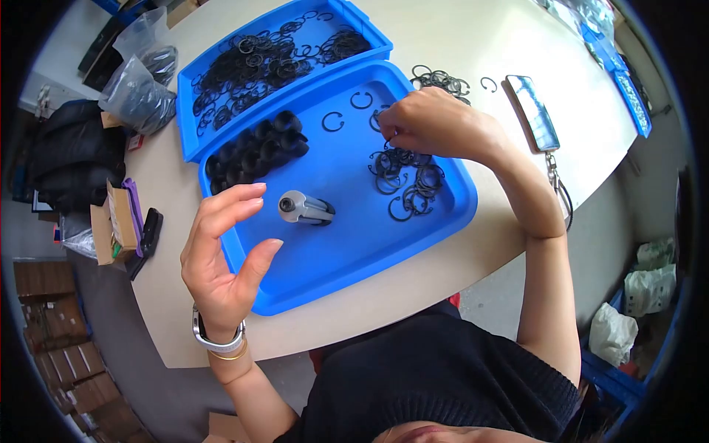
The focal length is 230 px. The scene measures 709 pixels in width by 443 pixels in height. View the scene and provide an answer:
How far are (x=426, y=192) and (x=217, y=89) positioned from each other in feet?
1.517

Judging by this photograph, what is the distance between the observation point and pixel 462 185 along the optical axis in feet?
0.934

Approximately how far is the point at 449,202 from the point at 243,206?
0.921ft

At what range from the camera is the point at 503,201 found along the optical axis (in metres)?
0.297

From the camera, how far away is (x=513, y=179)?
0.611 ft

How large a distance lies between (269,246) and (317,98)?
29.1 centimetres

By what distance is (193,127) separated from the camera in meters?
0.369

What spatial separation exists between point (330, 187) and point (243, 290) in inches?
8.37

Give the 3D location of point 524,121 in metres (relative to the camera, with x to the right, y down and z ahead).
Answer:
(0.325, -0.173, 0.292)

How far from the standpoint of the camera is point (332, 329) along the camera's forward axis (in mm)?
328

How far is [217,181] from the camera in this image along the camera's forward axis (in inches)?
12.75

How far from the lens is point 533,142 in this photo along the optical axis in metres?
0.290

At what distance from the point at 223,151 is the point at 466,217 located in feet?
1.273

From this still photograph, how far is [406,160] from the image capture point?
12.45 inches

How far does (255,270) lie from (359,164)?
22.4 cm

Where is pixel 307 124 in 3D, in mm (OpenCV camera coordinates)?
(-64, -150, 346)

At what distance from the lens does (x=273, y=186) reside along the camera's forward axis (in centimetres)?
34.4

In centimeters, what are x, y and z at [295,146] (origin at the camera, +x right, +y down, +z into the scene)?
(-7.7, -10.6, 32.7)
